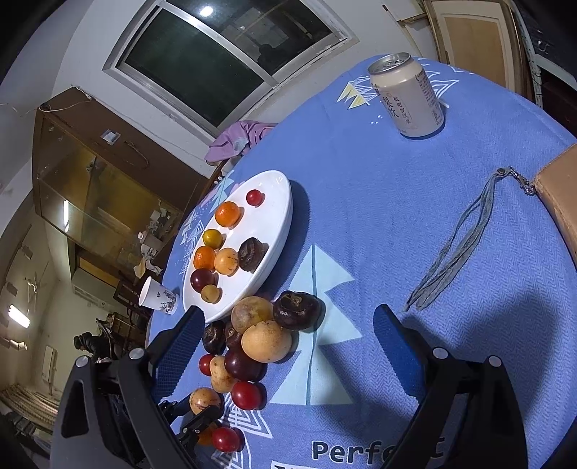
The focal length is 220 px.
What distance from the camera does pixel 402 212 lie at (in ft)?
0.599

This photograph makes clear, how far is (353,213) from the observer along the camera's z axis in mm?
225

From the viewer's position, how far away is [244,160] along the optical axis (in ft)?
1.850

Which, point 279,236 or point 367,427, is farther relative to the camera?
point 279,236

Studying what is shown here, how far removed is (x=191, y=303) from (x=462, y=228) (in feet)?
1.206

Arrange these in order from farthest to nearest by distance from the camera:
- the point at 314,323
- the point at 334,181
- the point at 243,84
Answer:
the point at 243,84 > the point at 334,181 > the point at 314,323

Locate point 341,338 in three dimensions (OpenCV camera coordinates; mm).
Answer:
(42, 75, 167)

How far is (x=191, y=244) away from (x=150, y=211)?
1.296 m

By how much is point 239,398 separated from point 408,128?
1.082 ft

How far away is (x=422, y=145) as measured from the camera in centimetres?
19.5

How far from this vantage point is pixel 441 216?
0.495 ft

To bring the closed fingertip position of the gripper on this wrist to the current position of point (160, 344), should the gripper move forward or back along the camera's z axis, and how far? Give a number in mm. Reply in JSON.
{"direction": "back", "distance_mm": 55}

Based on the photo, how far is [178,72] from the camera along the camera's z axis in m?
1.002

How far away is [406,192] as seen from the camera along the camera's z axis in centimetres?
18.8

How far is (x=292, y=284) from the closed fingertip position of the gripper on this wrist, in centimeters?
10.8

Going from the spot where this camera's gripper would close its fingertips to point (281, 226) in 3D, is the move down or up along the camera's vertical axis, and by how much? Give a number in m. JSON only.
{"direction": "up", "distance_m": 0.057}

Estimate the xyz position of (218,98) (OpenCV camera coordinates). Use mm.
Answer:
(-486, -1002, 1211)

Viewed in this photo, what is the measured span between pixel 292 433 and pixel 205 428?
0.110 meters

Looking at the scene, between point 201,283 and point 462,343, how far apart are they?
333 mm

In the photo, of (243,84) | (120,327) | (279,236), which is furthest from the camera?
(120,327)

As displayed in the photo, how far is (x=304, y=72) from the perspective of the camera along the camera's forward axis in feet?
3.293

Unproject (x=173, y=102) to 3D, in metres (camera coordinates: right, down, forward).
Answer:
(-0.805, -0.996, 1.144)

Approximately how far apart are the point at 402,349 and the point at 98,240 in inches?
88.05

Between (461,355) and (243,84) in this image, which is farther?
(243,84)

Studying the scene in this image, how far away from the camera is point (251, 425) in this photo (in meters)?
0.173

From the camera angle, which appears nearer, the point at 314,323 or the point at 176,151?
the point at 314,323

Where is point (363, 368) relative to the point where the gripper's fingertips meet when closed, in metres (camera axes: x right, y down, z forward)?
(0.054, 0.054, 0.011)
